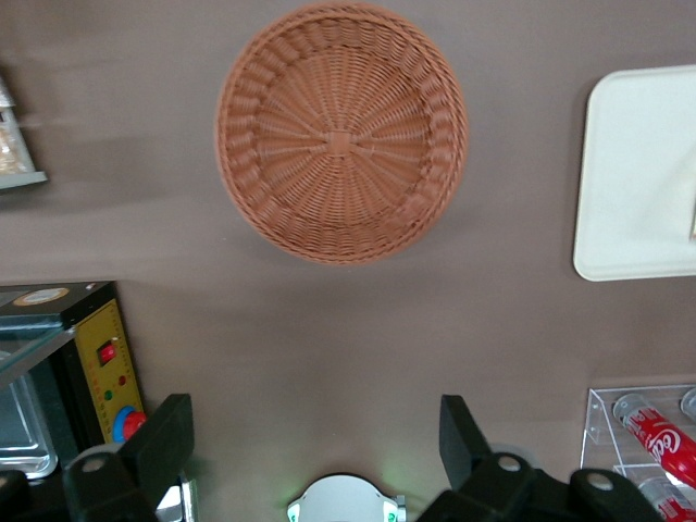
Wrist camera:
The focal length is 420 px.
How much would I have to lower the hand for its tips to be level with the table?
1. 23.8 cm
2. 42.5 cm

2.

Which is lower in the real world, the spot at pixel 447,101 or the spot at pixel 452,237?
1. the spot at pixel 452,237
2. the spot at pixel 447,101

1.

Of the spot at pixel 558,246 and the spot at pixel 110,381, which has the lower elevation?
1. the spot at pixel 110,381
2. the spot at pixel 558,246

2.

